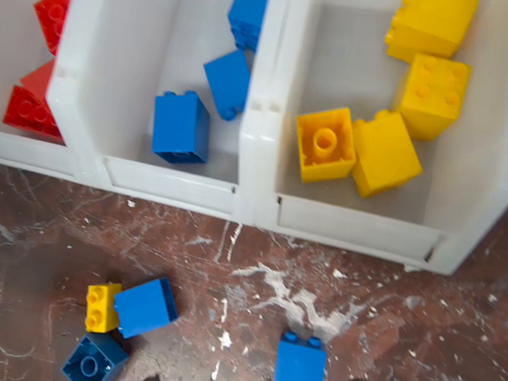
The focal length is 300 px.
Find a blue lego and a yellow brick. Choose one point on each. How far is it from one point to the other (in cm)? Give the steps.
Blue lego: at (300, 366), depth ≈ 20.1 cm
Yellow brick: at (387, 166), depth ≈ 18.5 cm
Difference across the image ≈ 13.2 cm
Depth difference = 20.1 − 18.5 = 1.6 cm
Total distance = √(difference across the image² + depth difference²) = √(13.2² + 1.6²) = 13.3 cm
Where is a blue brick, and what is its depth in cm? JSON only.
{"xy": [96, 361], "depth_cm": 22.1}
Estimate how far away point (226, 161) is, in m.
0.237
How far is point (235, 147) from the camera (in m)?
0.238
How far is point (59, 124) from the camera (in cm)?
19.0
